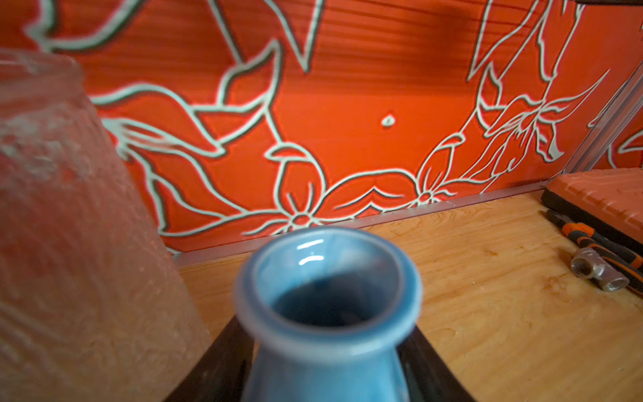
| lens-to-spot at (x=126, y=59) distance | 174 millimeters. |
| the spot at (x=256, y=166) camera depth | 259 millimeters. |
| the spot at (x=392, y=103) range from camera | 286 millimeters. |
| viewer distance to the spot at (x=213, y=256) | 269 millimeters. |
